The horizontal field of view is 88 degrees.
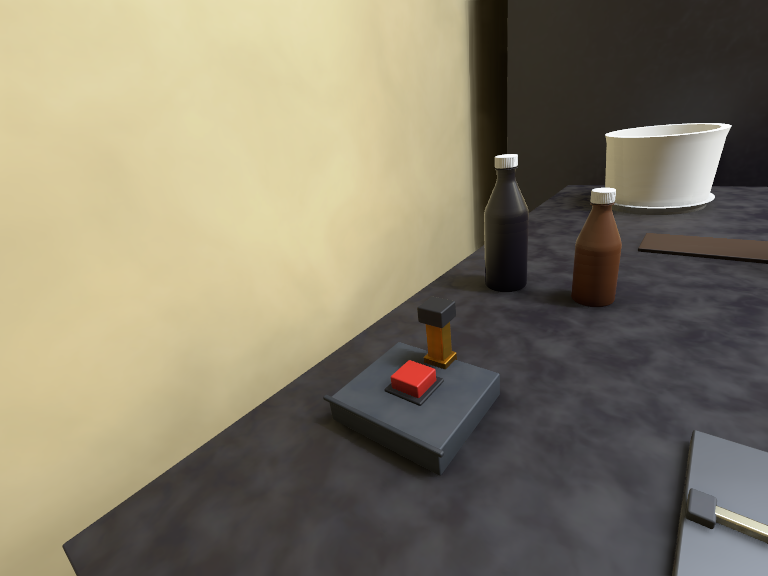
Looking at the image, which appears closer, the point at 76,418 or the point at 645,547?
the point at 645,547

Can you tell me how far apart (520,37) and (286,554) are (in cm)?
163.7

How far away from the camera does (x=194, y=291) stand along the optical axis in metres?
0.89

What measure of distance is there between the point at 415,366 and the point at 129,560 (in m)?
0.30

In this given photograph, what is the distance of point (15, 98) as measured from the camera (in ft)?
2.02

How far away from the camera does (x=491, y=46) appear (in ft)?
5.72

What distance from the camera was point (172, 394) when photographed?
88.8 centimetres

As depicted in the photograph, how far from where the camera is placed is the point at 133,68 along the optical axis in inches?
28.67

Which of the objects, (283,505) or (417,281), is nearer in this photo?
(283,505)

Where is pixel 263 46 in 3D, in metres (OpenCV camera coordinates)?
(-0.280, -0.561, 0.918)

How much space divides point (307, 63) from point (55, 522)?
1143mm

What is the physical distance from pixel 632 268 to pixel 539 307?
22.4 centimetres

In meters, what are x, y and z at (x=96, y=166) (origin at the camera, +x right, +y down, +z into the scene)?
(-0.516, -0.218, 0.710)

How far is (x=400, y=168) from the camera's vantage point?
1389mm

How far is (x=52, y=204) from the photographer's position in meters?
0.67

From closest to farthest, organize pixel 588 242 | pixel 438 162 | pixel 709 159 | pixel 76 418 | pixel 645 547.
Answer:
pixel 645 547 < pixel 588 242 < pixel 76 418 < pixel 709 159 < pixel 438 162

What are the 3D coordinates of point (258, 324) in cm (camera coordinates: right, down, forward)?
(-32.9, 9.6, 103.6)

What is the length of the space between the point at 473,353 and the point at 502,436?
0.15 m

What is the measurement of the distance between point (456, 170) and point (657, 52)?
29.34 inches

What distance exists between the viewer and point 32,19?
0.61 metres

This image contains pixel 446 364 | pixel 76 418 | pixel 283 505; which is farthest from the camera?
pixel 76 418

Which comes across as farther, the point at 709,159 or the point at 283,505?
the point at 709,159

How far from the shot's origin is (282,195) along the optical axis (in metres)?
1.03
